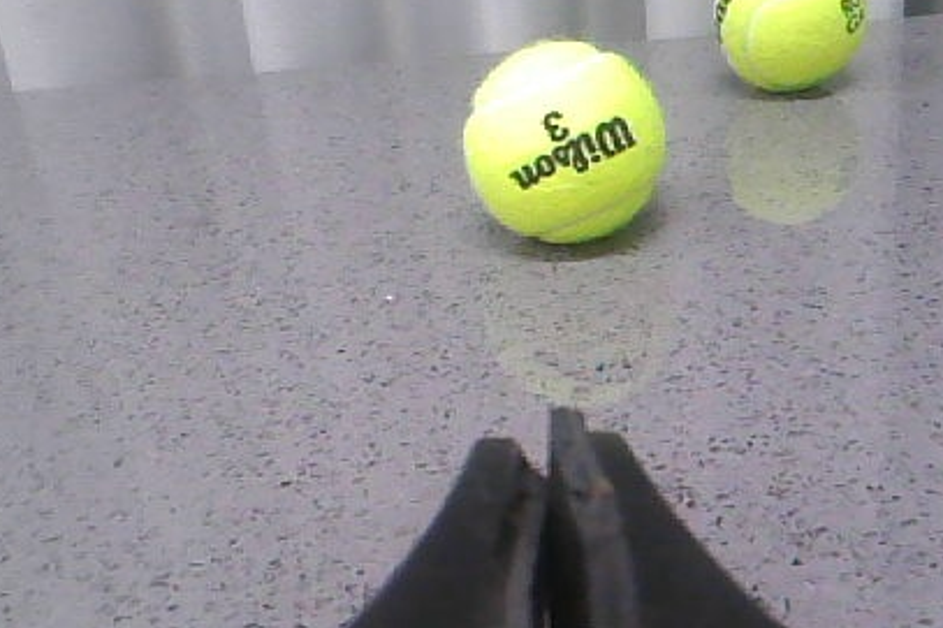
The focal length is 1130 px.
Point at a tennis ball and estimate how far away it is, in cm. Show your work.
Position in the image: (564, 135)
Edge pixels: (564, 40), (564, 242)
Apparent span = 242 - 40 = 202 px
Real span ≈ 6.7 cm
Distance = focal length × real span / apparent span = 1130 × 6.7 / 202 = 37.5 cm
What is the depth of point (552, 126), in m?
0.360
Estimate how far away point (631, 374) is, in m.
0.309
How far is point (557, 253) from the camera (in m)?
0.389
